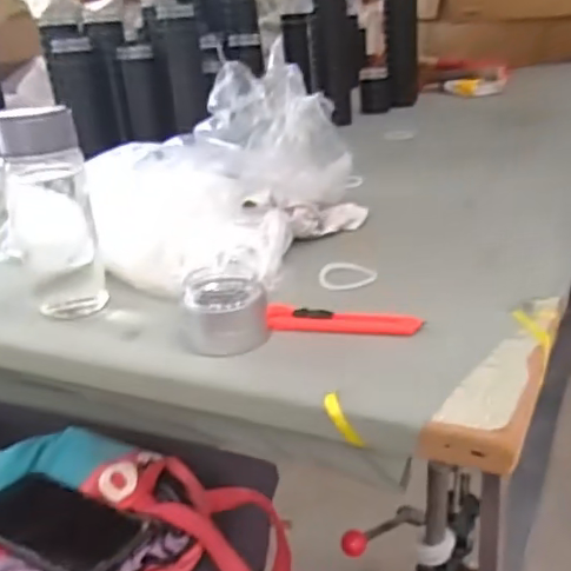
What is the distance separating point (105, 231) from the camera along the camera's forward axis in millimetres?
632

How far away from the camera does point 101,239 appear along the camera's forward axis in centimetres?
63.3

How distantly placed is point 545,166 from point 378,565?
0.726m

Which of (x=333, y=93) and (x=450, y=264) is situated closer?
(x=450, y=264)

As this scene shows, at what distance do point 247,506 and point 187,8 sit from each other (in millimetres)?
878

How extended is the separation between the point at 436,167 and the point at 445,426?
2.189 feet

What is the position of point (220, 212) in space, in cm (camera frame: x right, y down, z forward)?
(-6.2, -7.0, 65.1)

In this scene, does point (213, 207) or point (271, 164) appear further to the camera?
point (271, 164)

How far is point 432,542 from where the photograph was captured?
864mm

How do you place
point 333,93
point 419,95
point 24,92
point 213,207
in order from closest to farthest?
point 213,207 < point 333,93 < point 419,95 < point 24,92

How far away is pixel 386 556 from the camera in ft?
3.683

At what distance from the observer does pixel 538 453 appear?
1.207 metres

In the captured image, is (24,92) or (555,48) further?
(24,92)

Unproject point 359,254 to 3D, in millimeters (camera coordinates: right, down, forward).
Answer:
(80, -32, 701)

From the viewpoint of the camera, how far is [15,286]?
2.214ft

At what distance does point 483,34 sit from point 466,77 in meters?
0.405

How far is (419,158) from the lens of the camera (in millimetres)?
1071

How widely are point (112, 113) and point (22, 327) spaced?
705 millimetres

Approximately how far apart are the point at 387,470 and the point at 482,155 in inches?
24.19

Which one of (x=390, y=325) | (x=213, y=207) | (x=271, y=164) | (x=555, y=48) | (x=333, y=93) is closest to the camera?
(x=390, y=325)

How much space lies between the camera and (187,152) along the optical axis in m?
0.691

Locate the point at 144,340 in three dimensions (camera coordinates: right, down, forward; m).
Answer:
(-0.119, 0.048, 0.562)

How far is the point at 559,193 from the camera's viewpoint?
2.754ft
